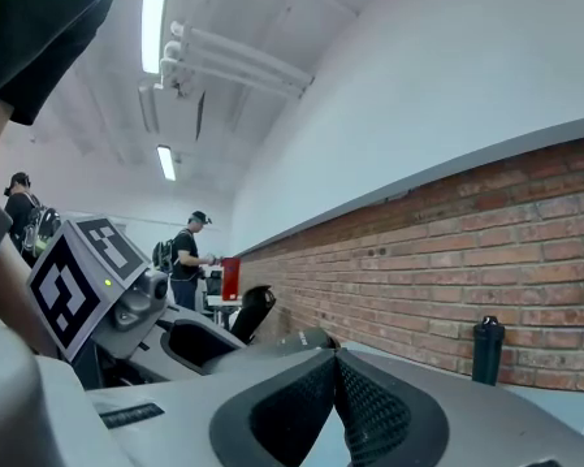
camera to point (268, 281) distance pls
[A] 2.134 m
[B] 4.445 m
[A]
Tell me the distance from the viewpoint to point (372, 350).
[A] 1.130 m
[B] 0.701 m
[B]
Depth of point (411, 104) from the viewer?
[A] 0.577 m
[B] 0.220 m
[C] 0.935 m
[D] 0.356 m
[A]
Depth reading at point (195, 99)?
[A] 3.715 m
[B] 2.050 m
[C] 1.131 m
[B]
